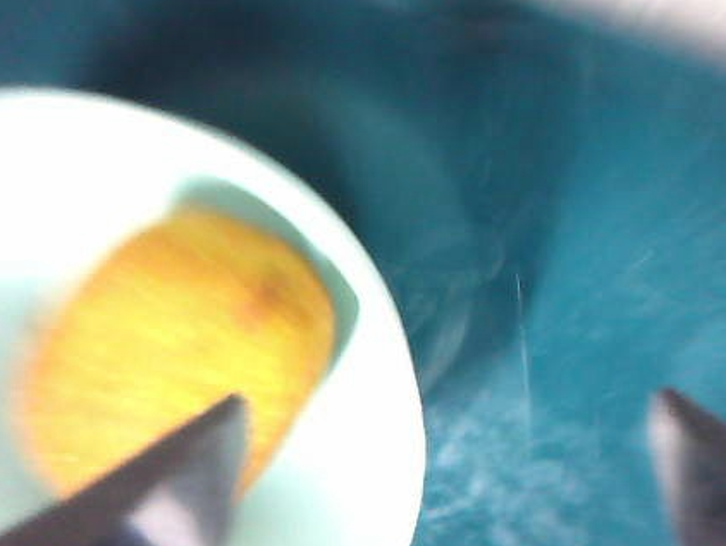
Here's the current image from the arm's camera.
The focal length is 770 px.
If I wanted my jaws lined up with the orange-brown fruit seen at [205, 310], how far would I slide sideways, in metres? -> 0.049 metres to the left.
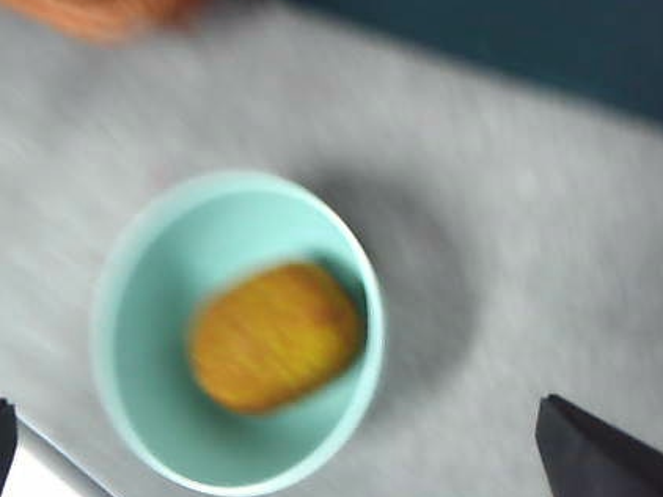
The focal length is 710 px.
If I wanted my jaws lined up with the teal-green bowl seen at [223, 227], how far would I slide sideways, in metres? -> 0.023 metres to the left.
